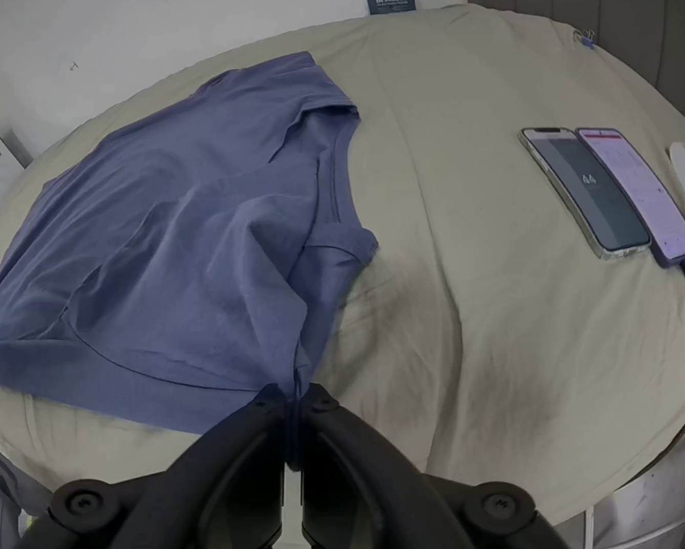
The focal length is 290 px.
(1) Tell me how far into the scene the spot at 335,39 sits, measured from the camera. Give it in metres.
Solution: approx. 0.483 m
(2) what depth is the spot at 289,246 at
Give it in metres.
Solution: approx. 0.175 m
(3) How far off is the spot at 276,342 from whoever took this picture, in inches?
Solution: approx. 5.6 in
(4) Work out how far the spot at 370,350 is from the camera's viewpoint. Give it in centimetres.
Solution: approx. 14.8 cm
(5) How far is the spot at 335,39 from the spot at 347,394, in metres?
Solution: approx. 0.652 m
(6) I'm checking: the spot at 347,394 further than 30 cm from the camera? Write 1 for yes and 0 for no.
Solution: 0
